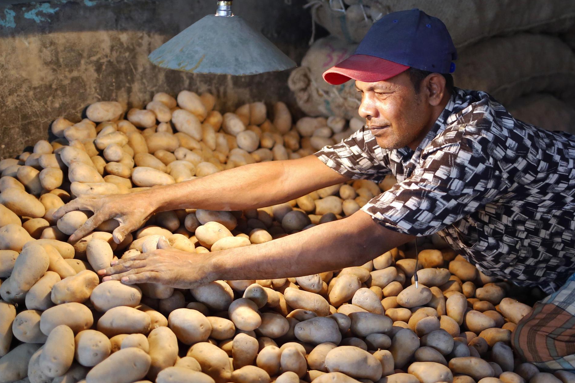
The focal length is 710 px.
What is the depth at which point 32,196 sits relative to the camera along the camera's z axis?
8.17 ft

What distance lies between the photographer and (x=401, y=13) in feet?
7.07

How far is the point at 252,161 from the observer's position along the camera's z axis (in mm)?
3137

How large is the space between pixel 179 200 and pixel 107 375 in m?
0.84

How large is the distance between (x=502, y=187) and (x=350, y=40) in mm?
1488

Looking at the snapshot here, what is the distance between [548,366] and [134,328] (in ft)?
4.14

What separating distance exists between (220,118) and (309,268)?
58.9 inches

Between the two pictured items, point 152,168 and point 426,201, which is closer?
point 426,201

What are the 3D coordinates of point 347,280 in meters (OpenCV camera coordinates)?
(0.20, 0.29, 2.34)

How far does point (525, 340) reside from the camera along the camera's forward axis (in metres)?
2.19

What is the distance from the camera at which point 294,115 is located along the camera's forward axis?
372 centimetres

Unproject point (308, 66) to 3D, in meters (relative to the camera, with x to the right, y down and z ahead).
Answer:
(0.10, -0.60, 3.46)

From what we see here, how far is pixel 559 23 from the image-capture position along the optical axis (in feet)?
11.9

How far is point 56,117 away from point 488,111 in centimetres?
178

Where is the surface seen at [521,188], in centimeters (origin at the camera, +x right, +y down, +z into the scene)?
(71, -1, 214)

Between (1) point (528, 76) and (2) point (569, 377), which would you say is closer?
(2) point (569, 377)

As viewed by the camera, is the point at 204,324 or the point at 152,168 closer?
the point at 204,324

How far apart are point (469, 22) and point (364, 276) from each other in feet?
4.38

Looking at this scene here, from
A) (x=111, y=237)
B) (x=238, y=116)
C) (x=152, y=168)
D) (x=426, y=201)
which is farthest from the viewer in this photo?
(x=238, y=116)

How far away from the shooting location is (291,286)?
230 centimetres

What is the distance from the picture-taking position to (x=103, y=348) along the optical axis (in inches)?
72.9

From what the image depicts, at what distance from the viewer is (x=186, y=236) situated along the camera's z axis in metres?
2.53

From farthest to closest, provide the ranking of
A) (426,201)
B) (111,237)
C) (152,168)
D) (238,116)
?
(238,116) → (152,168) → (111,237) → (426,201)
